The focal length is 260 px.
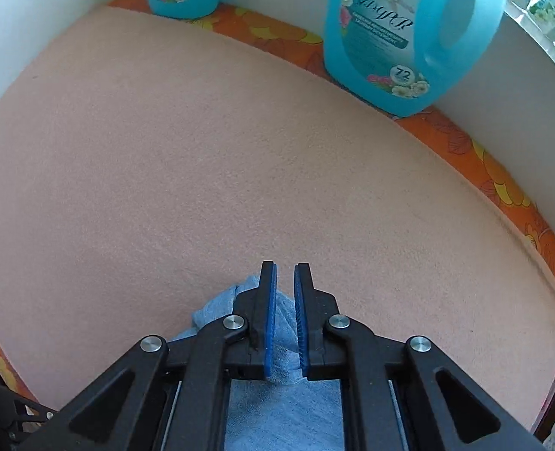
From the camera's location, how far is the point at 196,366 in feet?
0.214

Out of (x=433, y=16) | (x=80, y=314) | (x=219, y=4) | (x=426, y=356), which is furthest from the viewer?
(x=219, y=4)

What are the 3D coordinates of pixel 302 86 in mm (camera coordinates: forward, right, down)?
(265, 28, -153)

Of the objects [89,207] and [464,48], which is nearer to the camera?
[464,48]

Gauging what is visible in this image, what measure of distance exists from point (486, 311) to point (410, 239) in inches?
5.69

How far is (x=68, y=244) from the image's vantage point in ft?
0.671

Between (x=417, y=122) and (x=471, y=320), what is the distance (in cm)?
24.2

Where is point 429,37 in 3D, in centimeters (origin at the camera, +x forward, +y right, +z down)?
(15.5, 13.0, -15.8)

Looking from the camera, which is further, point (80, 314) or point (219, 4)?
point (219, 4)

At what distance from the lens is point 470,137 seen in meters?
0.274

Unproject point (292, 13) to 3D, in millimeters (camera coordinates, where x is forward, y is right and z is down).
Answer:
(272, 19, -284)

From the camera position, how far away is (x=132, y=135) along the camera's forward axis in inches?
9.30

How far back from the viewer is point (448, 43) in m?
0.156

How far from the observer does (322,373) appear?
74mm

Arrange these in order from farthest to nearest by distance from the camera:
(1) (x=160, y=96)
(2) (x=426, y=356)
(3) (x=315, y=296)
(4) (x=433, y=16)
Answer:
(1) (x=160, y=96) > (4) (x=433, y=16) > (3) (x=315, y=296) > (2) (x=426, y=356)

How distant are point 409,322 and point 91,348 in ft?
0.993

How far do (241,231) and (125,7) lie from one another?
47.1 centimetres

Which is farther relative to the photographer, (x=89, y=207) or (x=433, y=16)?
(x=89, y=207)

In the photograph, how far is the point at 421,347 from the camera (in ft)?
0.228

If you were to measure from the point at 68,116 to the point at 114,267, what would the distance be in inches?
8.32

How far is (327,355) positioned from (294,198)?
0.172m

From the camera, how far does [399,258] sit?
23.1 cm

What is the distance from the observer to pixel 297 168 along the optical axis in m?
0.242
